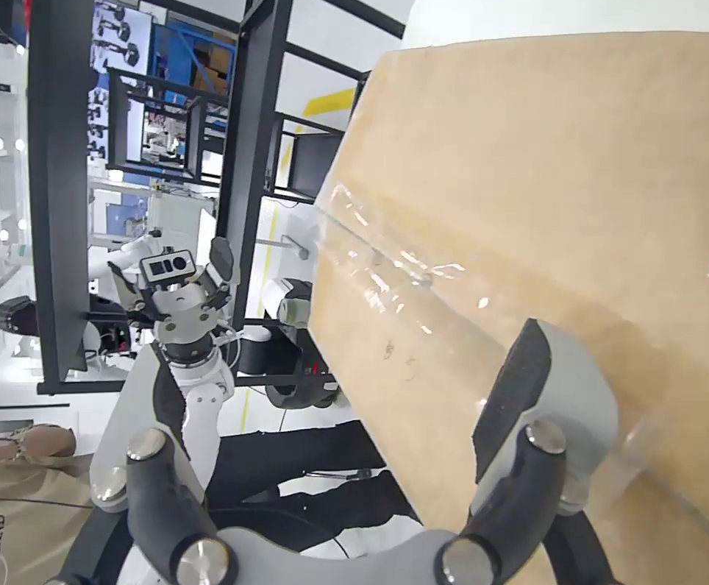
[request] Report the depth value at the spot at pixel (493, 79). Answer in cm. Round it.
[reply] around 16 centimeters
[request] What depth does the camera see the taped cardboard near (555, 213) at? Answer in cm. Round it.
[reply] around 14 centimeters
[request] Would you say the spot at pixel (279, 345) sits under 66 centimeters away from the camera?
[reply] nope
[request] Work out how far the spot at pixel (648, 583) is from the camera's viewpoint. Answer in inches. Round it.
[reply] around 4 inches
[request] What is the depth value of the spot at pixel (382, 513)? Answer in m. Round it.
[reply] around 0.94 meters
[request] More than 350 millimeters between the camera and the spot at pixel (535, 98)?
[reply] nope
